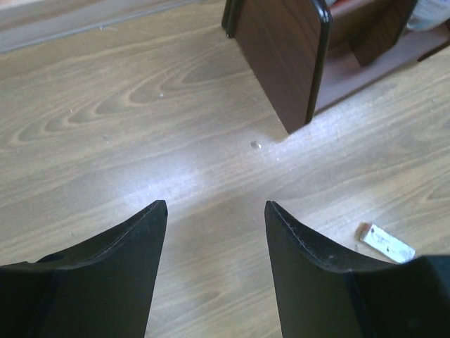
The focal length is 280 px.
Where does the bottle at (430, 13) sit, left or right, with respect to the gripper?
Right
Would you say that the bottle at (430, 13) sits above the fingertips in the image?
Yes
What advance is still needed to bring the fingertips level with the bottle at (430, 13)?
13.7 centimetres
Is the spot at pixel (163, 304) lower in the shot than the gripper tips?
Yes
